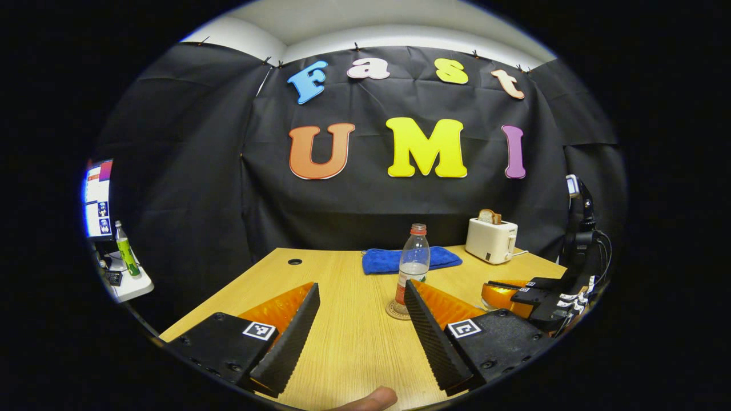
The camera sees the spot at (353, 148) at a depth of 68.0 centimetres.
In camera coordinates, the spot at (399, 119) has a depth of 65.2 centimetres.
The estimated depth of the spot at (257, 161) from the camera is 68.5 centimetres.
